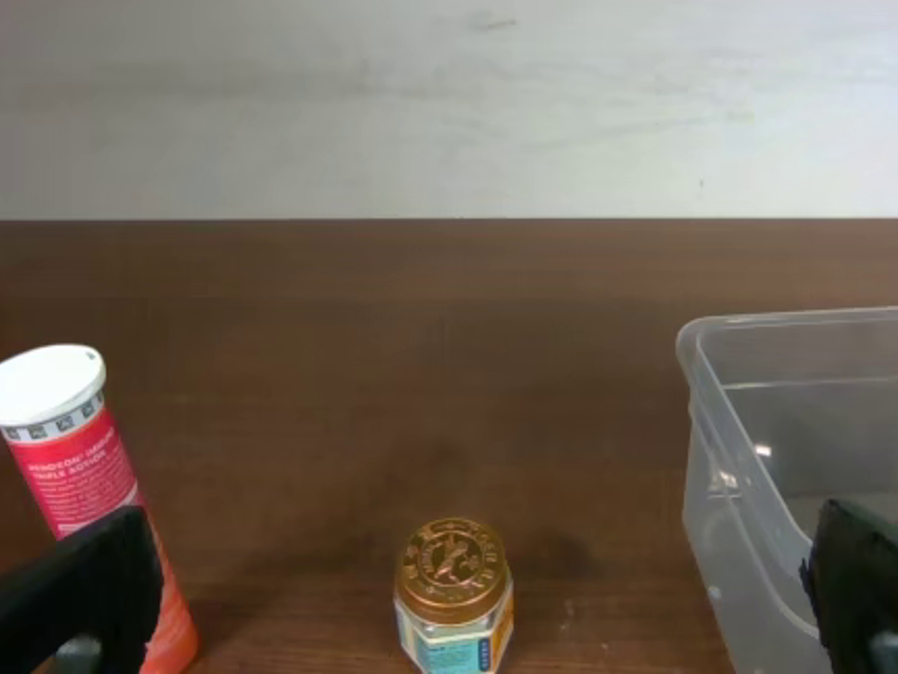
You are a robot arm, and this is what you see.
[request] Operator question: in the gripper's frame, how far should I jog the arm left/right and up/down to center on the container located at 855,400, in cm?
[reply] right by 17.1cm / down by 10.8cm
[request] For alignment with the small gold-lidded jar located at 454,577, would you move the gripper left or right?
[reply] left
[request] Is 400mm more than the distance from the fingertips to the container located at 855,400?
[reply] yes
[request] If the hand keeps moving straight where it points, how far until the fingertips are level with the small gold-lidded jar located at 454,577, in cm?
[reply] 10.0cm
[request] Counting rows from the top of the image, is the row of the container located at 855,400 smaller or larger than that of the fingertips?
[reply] smaller
